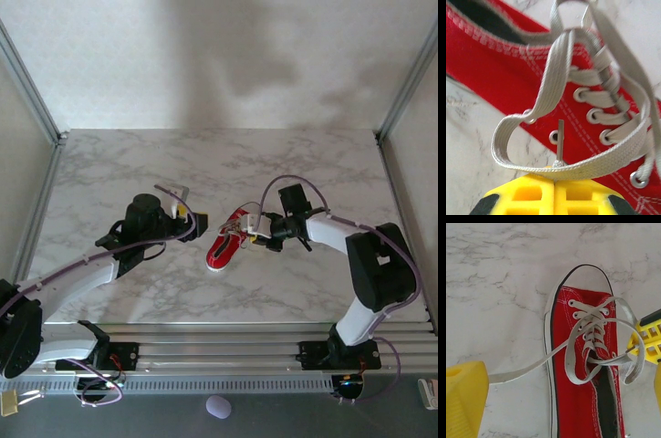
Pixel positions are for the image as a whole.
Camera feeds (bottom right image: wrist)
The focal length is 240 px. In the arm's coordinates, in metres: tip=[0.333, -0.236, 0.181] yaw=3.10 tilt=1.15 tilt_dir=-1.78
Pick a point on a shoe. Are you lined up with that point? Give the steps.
Shoe: at (582, 397)
Where the gripper would land if lowered straight down: (508, 423)
Error right in the picture ≈ 0.058 m
Error up in the picture ≈ 0.019 m
Picture right, in the arm's axes = (cos(yaw), sin(yaw)) = (cos(3.10), sin(3.10)) = (-0.999, 0.042)
Picture up, in the arm's axes = (-sin(yaw), cos(yaw)) = (-0.042, -0.999)
Move = error right * picture right + error up * picture up = 0.058 * (-0.999, 0.042) + 0.019 * (-0.042, -0.999) = (-0.059, -0.017) m
Goal = tip + move = (0.333, -0.236) + (-0.059, -0.017) = (0.274, -0.253) m
Distance to move = sqrt((-0.059)^2 + (-0.017)^2) = 0.061 m
Lined up (within 0.02 m)? 0.061 >= 0.02, so no
